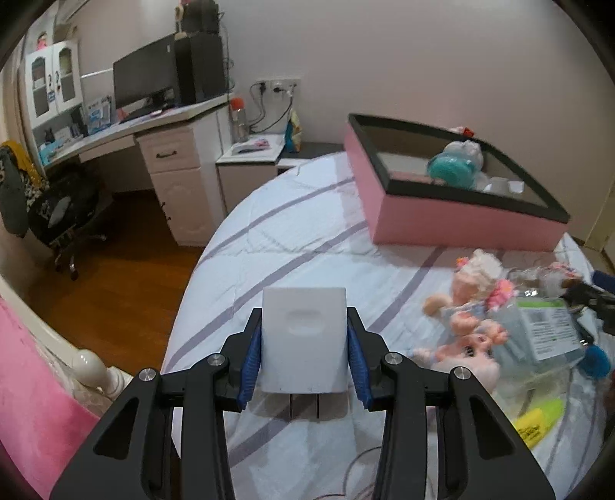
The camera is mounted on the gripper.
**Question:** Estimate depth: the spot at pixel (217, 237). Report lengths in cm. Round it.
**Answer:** Around 19 cm.

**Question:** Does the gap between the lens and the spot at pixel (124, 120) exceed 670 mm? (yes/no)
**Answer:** Yes.

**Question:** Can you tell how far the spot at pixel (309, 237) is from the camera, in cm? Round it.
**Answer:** Around 19 cm.

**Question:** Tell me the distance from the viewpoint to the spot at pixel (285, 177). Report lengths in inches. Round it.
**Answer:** Around 11 in.

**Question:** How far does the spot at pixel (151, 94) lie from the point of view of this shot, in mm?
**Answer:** Around 926 mm.

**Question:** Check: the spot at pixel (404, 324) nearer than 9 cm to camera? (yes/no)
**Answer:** No.

